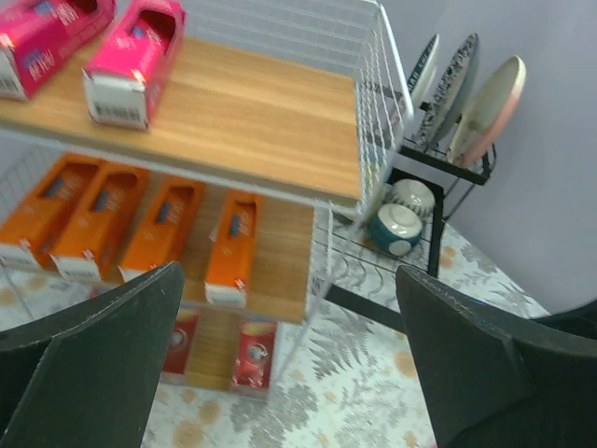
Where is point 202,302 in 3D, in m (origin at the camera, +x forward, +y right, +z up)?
(0.347, -0.084, -0.071)

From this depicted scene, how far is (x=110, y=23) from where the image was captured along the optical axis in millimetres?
331

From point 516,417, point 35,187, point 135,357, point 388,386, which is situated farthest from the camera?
point 388,386

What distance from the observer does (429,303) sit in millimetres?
114

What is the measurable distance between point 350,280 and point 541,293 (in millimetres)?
457

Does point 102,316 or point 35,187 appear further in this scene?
point 35,187

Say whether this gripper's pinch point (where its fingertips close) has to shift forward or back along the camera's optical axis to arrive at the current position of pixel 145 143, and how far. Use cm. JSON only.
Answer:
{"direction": "forward", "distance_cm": 8.4}

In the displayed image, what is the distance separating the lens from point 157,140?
23.8 cm

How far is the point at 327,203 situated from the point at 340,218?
56.9cm

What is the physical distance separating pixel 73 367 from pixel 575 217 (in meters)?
0.878

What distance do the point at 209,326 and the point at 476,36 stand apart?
630 mm

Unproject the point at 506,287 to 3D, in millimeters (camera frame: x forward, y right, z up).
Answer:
(791, 469, -132)

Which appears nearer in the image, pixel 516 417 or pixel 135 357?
pixel 516 417

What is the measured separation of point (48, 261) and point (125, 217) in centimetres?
8.0

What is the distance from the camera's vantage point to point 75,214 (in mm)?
349

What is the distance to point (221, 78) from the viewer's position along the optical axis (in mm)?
311

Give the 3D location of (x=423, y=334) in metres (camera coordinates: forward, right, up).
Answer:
(0.119, 0.043, -0.035)

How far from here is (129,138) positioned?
23.3 centimetres

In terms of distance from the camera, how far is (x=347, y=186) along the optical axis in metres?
0.248

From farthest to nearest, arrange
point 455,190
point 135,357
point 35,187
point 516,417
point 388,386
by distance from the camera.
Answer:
point 455,190, point 388,386, point 35,187, point 135,357, point 516,417

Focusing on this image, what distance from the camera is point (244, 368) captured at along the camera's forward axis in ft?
1.663

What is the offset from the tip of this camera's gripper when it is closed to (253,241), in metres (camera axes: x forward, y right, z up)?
(0.235, -0.038, 0.003)

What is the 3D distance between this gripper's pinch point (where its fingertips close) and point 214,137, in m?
0.141

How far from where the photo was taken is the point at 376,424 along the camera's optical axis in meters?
0.547

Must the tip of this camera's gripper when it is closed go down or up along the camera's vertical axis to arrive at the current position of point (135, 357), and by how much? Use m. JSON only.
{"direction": "down", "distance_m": 0.020}

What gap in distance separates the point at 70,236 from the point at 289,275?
0.211 metres
